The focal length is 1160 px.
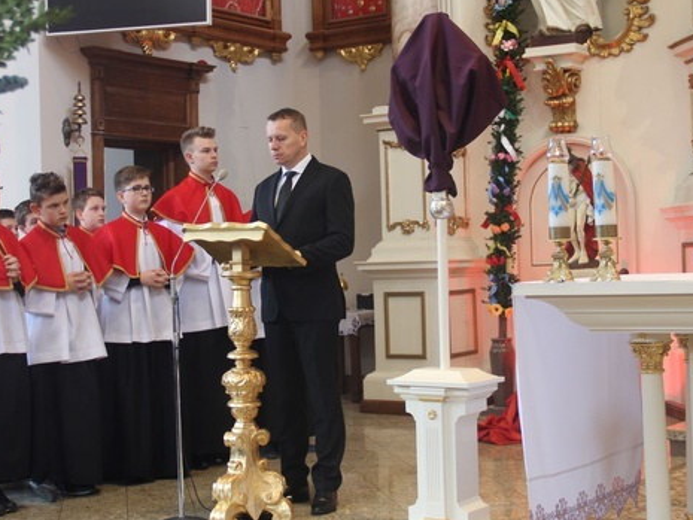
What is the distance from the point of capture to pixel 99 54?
8.95 meters

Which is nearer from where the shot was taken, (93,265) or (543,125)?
(93,265)

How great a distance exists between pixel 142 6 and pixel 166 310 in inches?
132

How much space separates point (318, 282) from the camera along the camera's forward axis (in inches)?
194

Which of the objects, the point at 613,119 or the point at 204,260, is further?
the point at 613,119

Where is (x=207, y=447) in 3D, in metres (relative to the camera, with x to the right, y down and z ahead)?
(-0.75, 1.01, 6.27)

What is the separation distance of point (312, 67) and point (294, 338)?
633 cm

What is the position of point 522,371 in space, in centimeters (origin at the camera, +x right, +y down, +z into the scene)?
(59, 37, 392)

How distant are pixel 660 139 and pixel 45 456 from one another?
476 cm

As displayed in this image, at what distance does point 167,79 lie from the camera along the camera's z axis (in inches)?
382

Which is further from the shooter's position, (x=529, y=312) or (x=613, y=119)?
(x=613, y=119)

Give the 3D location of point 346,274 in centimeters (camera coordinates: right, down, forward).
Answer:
(0, 14, 1065)

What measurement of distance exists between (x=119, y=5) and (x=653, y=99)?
3913 mm

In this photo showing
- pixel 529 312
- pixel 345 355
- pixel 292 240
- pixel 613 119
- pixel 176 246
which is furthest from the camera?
pixel 345 355

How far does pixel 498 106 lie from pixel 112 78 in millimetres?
5393

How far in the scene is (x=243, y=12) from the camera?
10444 mm

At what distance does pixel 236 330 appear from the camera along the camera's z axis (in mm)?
4739

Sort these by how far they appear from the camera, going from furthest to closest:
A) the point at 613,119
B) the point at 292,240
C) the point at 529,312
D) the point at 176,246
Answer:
the point at 613,119, the point at 176,246, the point at 292,240, the point at 529,312

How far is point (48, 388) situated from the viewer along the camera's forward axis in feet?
18.3

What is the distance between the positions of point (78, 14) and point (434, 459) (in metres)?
5.30

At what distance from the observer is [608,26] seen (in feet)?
27.1

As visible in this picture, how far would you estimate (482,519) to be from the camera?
4.37 meters

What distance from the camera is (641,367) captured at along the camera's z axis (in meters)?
3.85
